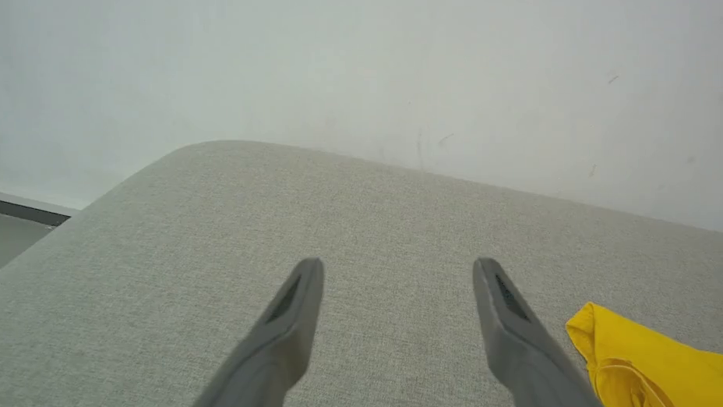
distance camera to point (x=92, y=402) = 21.6 centimetres.
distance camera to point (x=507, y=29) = 47.5 centimetres.
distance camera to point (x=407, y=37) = 51.8 centimetres.
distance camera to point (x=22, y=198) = 95.3 centimetres.
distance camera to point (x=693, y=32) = 41.2 centimetres.
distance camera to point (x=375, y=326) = 25.0 centimetres.
